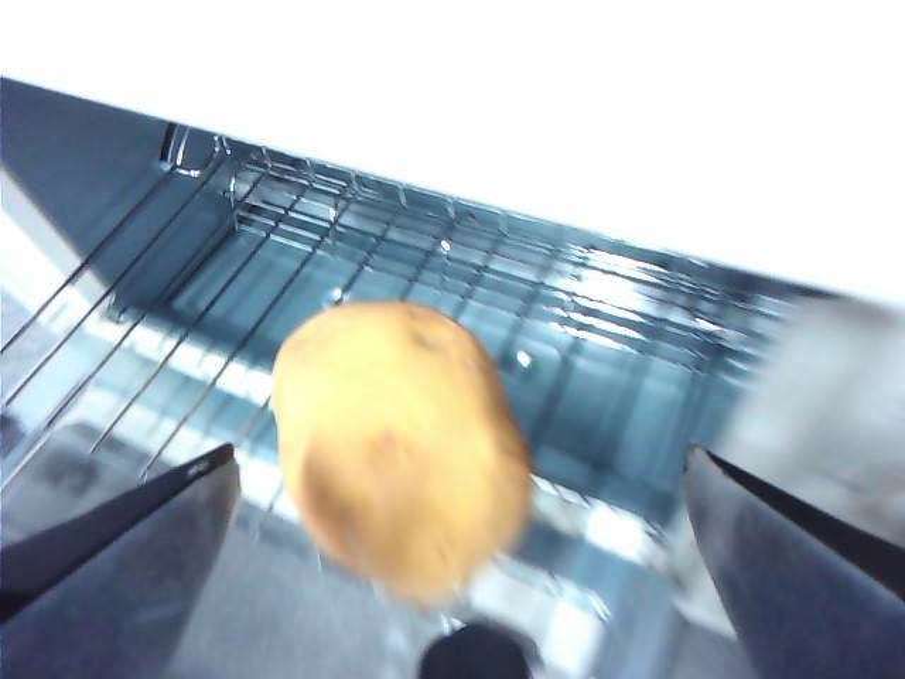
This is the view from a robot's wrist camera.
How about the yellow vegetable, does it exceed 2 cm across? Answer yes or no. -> yes
